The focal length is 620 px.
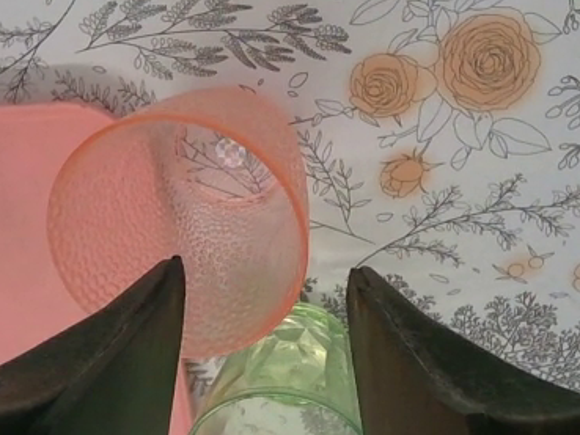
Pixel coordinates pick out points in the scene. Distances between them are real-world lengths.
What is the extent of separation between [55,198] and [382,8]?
0.142 metres

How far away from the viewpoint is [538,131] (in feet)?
0.824

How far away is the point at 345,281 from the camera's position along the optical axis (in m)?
0.286

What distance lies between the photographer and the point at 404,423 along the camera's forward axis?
0.086 meters

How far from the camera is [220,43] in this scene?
9.77 inches

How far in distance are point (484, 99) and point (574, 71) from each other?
3.5 centimetres

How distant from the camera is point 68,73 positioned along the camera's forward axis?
0.848ft

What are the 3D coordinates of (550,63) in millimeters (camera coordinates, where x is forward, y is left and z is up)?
(240, -101, 60)

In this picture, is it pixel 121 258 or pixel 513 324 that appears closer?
pixel 121 258

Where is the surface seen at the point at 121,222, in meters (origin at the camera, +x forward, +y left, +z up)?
(0.218, 0.060, -0.002)

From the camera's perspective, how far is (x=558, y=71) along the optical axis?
241mm

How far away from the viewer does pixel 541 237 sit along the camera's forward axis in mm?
269

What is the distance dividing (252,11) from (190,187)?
0.080 meters

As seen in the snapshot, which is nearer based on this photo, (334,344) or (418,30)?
(418,30)

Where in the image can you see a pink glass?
(176, 184)

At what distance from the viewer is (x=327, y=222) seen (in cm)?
27.5

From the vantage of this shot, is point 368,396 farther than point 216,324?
No

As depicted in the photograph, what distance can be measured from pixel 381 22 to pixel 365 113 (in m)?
0.037
